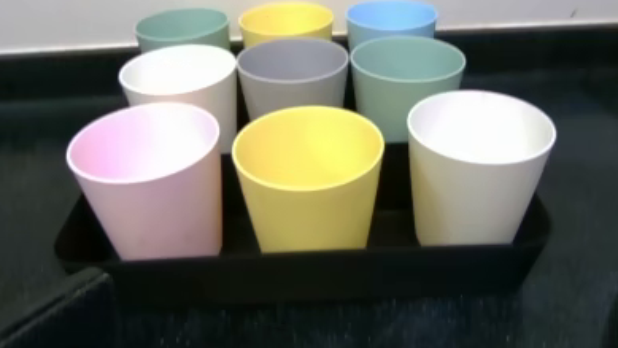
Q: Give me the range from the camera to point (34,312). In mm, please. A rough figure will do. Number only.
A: 80
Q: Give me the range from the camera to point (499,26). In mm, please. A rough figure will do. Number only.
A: 472
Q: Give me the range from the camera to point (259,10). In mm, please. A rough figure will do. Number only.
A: 416
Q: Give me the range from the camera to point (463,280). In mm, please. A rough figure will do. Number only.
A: 281
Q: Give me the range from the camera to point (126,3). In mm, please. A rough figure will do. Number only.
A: 447
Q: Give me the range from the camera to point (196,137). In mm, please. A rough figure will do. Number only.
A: 296
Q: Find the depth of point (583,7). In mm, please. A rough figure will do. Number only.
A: 472
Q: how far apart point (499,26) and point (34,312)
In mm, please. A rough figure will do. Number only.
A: 478
